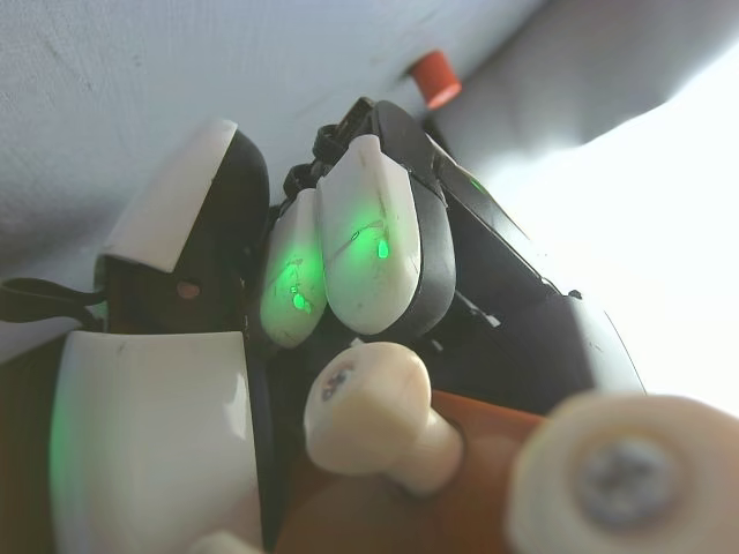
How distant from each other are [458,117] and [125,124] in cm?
34.2

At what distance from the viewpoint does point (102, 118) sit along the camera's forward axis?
16.8cm

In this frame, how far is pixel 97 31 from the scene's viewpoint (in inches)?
5.00

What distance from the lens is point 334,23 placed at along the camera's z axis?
0.198 meters

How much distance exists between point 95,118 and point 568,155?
1.218ft

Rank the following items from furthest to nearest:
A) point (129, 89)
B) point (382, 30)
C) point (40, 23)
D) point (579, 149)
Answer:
point (579, 149) > point (382, 30) > point (129, 89) > point (40, 23)

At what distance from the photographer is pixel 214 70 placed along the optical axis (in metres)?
0.182

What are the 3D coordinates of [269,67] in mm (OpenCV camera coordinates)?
(-68, -122, 204)

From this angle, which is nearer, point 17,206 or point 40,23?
point 40,23

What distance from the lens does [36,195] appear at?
0.623 ft

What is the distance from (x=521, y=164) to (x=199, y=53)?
328 millimetres

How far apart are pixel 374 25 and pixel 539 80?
199 mm

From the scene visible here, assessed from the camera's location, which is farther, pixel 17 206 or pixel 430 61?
pixel 430 61

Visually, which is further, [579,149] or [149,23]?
[579,149]

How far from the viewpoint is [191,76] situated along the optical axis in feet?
0.582

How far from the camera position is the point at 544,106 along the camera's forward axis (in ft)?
1.176

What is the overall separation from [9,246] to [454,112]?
1.327ft

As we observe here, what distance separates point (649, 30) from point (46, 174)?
0.397 metres

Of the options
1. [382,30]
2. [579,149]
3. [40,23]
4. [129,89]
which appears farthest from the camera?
[579,149]

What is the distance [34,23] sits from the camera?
0.366 feet

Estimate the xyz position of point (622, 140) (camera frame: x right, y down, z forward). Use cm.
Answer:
(20.6, -14.0, 34.3)

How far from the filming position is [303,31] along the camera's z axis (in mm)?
192

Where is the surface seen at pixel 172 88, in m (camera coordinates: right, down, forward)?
(-0.105, -0.097, 0.177)
